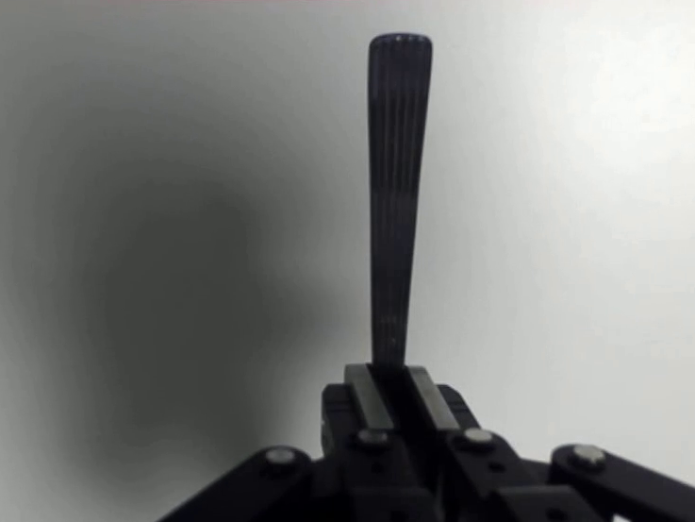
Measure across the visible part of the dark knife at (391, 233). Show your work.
Real size: about 7.8 cm
Edge pixels: (385, 364), (401, 34)
Size in pixels = sqrt((401 - 385)^2 + (364 - 34)^2) = 330 px
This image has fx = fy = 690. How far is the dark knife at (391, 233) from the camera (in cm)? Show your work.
Distance from the camera = focal length * real size / size in pixels = 690 * 7.8 / 330 = 16.3 cm
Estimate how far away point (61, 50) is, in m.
0.332
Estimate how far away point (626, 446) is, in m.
0.340
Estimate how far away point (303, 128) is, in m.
0.322
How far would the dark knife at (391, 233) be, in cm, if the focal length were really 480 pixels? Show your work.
Distance from the camera = focal length * real size / size in pixels = 480 * 7.8 / 330 = 11.3 cm
